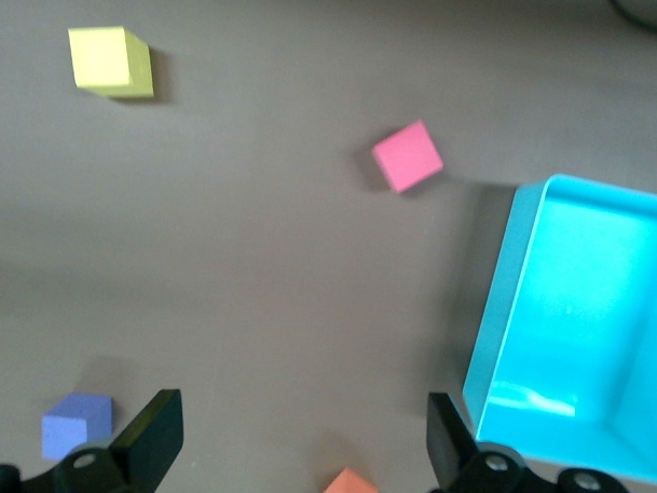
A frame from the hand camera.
If I'm looking through this camera, how far away is the spot at pixel column 514, row 168? Use inches. Don't use digits.
twenty-one inches
Quick check: how far is the spot at pixel column 468, row 100 from the spot at pixel column 91, row 452? Use inches. Don't use digits.
twenty-one inches
Which object lies further away from the lens, the spot at pixel column 392, row 328 or the spot at pixel column 91, row 452?
the spot at pixel column 392, row 328
